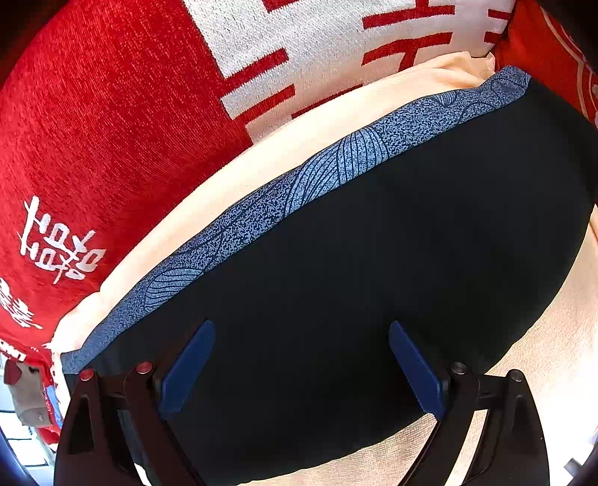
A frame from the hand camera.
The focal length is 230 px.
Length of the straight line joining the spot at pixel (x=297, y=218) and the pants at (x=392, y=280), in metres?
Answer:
Approx. 0.070 m
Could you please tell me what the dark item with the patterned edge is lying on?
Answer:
On cream-colored fabric
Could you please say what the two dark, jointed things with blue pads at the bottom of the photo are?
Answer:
Gripper fingers
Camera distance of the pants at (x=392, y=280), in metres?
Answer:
Approx. 0.120 m
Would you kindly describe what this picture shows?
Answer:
A gripper with two blue-padded fingers is held over a black cloth item with a blue patterned band, which lies on cream fabric beside red fabric with white Chinese-style characters.
